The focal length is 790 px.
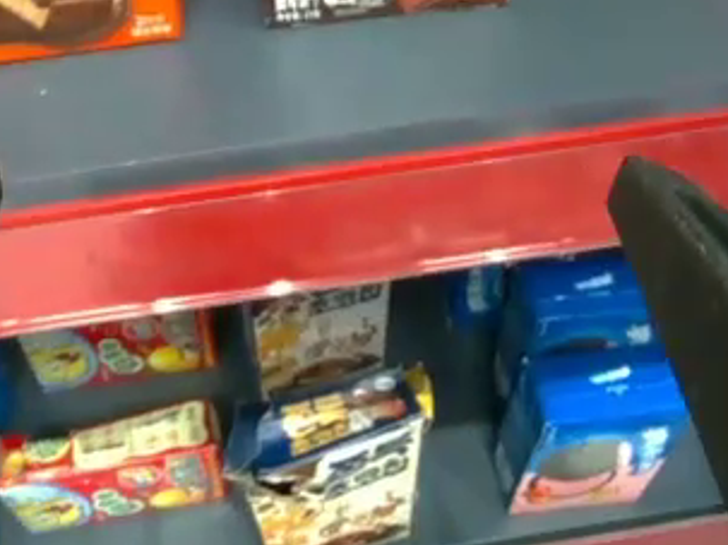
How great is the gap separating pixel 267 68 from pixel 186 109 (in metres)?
0.033

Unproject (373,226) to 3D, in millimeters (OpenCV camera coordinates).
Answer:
(2, -14, 243)

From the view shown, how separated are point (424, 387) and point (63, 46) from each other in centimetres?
30.7

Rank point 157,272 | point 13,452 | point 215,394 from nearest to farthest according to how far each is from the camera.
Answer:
point 157,272, point 13,452, point 215,394

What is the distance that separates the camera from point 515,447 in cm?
57.7

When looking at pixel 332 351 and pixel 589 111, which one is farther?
pixel 332 351

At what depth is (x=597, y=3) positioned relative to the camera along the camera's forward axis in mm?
290

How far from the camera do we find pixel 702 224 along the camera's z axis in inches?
4.42

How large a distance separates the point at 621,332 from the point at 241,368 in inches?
11.32

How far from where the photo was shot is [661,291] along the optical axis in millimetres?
118

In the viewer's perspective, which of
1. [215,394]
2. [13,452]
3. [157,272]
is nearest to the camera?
[157,272]

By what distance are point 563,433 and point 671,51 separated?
0.307 meters

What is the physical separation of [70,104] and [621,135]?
0.174m

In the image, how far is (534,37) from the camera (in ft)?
0.900

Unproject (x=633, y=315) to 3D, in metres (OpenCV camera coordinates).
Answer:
(0.177, 0.028, 0.563)

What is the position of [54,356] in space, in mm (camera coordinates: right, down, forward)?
(-243, 67, 592)

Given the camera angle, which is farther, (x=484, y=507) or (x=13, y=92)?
(x=484, y=507)

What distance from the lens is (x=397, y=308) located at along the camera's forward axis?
0.697m

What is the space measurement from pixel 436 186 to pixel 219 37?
0.096 m

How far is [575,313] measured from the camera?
22.01 inches

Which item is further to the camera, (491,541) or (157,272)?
(491,541)

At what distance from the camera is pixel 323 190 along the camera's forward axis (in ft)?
0.764

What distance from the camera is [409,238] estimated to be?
0.249 meters
